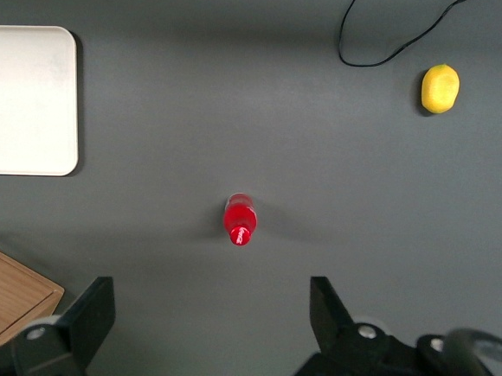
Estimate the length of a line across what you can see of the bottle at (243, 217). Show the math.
Physical span ≈ 5.4 cm
Edge pixels: (223, 224), (256, 214)
Apparent span = √((256 − 223)² + (224 − 214)²) = 34 px
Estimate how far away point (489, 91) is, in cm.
59.5
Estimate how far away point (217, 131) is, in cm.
60.9
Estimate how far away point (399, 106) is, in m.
0.600
